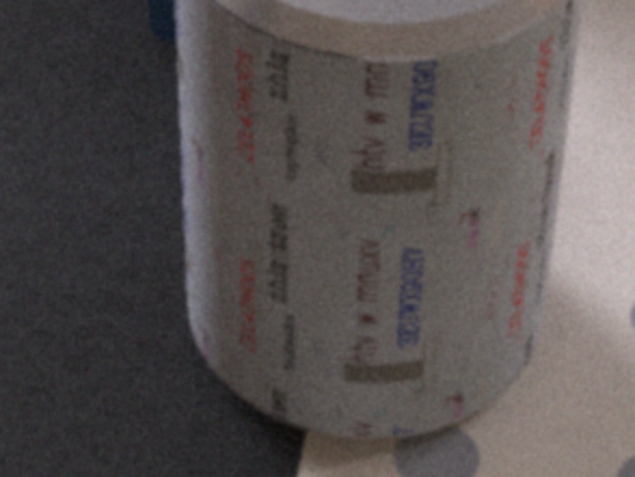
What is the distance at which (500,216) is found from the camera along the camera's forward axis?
42.7 cm

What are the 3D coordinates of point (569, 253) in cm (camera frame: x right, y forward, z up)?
(5.4, 50.3, -0.3)

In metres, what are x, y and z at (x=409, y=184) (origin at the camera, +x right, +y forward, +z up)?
(0.016, 0.411, 0.009)

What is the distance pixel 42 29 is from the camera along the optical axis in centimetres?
55.0

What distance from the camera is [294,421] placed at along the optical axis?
1.520ft

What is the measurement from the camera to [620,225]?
509 millimetres

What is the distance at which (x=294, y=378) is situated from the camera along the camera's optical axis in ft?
1.49

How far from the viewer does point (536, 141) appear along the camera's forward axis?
0.42m

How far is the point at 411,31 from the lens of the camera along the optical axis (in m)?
0.39

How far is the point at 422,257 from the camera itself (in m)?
0.42

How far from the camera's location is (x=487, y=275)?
0.44 m
